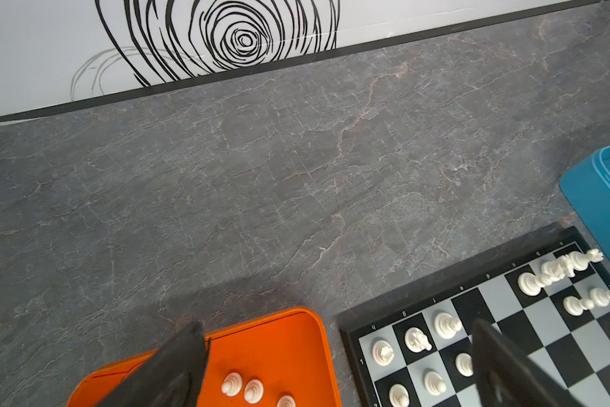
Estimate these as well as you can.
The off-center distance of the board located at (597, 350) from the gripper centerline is 239 mm to the right.
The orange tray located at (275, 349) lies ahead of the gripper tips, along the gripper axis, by 105 mm.
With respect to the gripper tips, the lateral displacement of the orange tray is 56 mm to the left.
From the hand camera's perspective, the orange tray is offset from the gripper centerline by 164 mm down.
